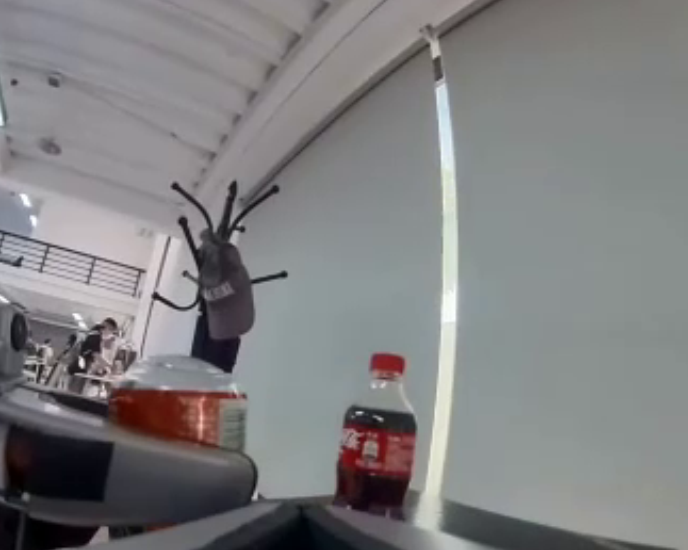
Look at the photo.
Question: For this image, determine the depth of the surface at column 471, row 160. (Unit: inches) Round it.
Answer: ~35in

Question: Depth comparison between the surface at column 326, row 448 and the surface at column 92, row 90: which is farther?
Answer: the surface at column 92, row 90

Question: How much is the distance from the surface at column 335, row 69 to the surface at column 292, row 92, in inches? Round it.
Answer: ~12in

